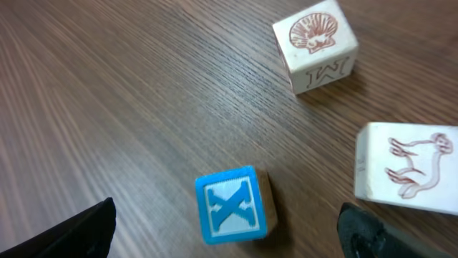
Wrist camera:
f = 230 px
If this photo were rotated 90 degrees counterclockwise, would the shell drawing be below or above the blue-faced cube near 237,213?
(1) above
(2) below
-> (1) above
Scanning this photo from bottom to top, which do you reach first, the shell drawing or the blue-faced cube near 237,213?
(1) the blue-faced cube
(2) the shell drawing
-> (1) the blue-faced cube
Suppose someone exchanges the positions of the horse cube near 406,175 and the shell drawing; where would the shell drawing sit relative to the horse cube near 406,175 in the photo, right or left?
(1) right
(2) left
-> (1) right
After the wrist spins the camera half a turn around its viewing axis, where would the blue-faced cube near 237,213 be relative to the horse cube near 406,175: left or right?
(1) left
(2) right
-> (2) right
